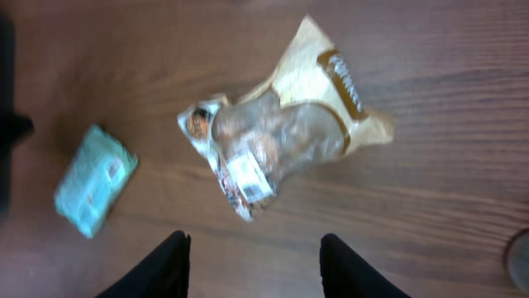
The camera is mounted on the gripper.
[request] Of the soft green packet and the barcode label @ (246, 174), which lies nearer to the camera?
[reply] the barcode label
[request] How much is the width of the soft green packet? Roughly is fine.
[reply] 73 millimetres
[request] What's the span of the soft green packet along its longest direction? Roughly is fine.
[reply] 128 millimetres
[request] How long would the barcode label @ (246, 174) be if I held it up to a ruler? Roughly is fine.
[reply] 51 millimetres
